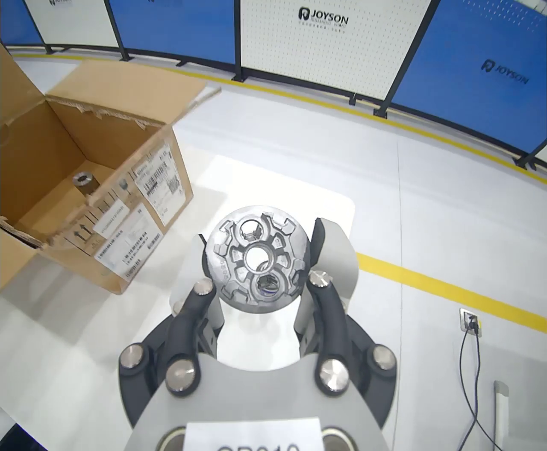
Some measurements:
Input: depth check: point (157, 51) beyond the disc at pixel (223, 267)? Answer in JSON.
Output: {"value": true}
